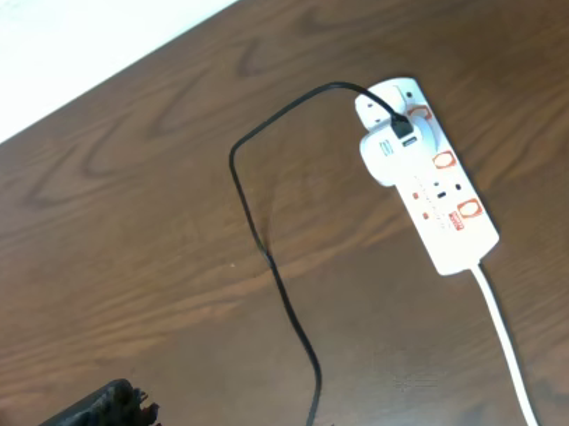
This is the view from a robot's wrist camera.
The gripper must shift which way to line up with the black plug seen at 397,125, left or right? right
